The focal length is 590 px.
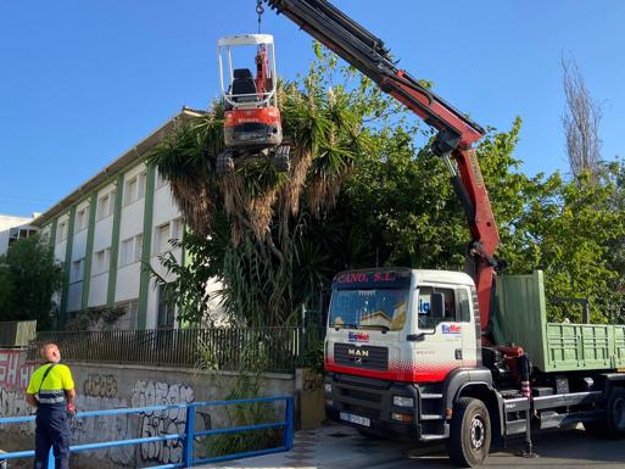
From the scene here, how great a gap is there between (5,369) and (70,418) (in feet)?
62.6

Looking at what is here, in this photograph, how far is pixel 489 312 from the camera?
10.2 meters

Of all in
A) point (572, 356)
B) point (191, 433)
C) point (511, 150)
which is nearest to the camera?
point (191, 433)

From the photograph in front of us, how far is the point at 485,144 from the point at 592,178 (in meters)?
14.1

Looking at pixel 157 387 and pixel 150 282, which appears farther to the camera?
pixel 150 282

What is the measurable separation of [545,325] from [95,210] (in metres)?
26.4

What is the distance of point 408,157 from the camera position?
14634mm

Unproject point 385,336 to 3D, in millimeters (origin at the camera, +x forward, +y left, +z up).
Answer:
(8255, -1028, -1440)

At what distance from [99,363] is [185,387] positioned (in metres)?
5.51

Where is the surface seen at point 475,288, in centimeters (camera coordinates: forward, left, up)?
(947, -263, -86)

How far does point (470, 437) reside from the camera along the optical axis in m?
8.10

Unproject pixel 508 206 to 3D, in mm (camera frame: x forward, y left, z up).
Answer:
(14248, -4744, 679)

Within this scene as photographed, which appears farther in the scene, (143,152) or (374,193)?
(143,152)

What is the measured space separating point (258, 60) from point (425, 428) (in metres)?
6.76

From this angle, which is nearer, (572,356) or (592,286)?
(572,356)

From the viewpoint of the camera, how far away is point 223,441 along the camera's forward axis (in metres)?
9.94

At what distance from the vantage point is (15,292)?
31468mm

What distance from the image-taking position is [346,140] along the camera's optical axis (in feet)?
43.1

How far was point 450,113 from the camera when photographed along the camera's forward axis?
11.0 m

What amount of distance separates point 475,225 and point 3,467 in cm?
828

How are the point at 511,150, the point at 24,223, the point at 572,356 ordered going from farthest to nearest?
1. the point at 24,223
2. the point at 511,150
3. the point at 572,356

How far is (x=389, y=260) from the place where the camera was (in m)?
13.8

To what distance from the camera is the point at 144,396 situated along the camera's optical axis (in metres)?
14.9
